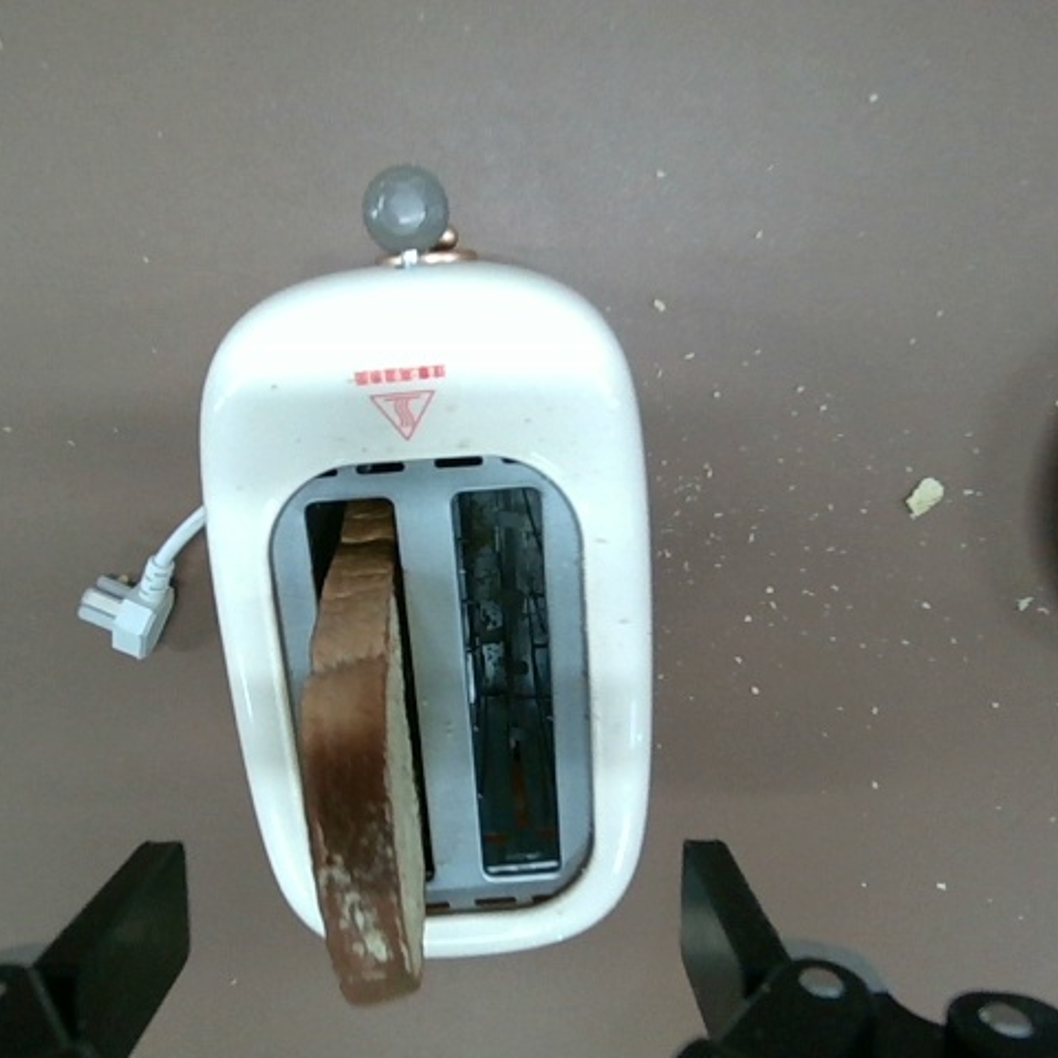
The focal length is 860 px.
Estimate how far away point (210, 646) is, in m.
0.419
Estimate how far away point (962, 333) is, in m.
0.384
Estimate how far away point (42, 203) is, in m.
0.361
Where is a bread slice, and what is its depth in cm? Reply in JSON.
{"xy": [358, 759], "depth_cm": 18.9}
